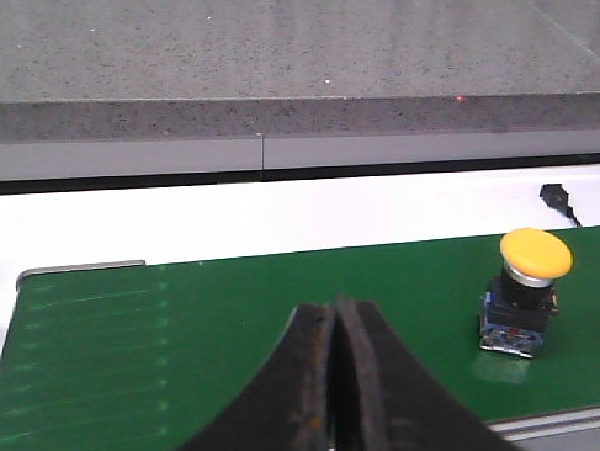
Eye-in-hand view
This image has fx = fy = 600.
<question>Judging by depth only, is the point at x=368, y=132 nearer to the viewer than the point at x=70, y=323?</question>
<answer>no</answer>
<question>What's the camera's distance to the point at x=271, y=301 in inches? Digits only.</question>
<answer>15.3</answer>
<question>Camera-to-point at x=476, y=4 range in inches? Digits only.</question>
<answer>29.6</answer>
